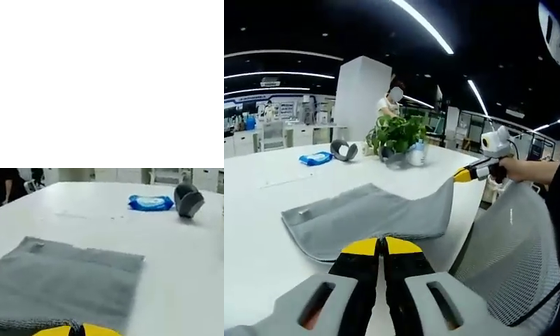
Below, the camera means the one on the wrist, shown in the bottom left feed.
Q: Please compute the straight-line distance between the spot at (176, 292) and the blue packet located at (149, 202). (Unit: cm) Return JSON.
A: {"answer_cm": 45.3}
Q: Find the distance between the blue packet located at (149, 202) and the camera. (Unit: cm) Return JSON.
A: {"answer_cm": 69.0}
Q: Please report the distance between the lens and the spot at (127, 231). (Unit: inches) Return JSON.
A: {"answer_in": 21.1}
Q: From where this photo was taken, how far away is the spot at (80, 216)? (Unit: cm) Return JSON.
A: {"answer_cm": 65.2}
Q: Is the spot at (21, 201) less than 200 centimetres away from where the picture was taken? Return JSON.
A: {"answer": true}
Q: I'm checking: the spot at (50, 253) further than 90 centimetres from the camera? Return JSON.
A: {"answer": false}
